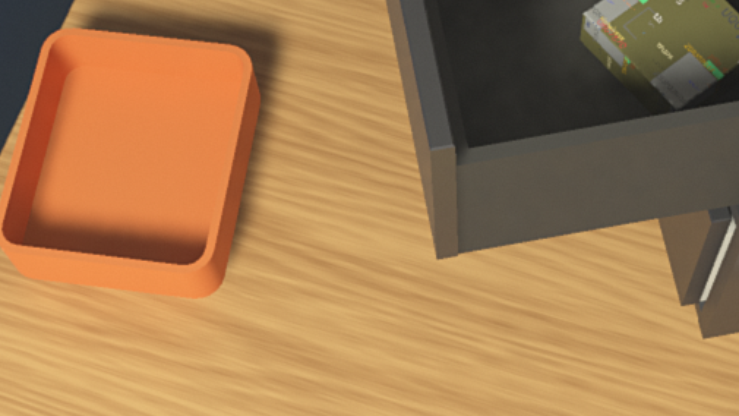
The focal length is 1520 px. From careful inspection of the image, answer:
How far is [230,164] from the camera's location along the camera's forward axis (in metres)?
1.006

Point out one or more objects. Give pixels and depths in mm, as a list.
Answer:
- tray (130, 163): 1060 mm

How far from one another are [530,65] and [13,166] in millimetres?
361

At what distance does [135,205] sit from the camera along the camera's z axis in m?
1.047

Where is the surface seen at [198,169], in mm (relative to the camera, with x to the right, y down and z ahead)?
(-119, -27, 1055)

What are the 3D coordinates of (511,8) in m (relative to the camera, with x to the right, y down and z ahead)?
(0.084, -0.118, 0.896)

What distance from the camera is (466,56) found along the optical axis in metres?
0.884

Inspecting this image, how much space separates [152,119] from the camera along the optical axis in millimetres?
1073

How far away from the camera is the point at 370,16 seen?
3.605 ft

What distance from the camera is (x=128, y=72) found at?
1.089m

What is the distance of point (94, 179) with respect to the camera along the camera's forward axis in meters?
1.057

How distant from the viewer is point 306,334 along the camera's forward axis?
100.4cm
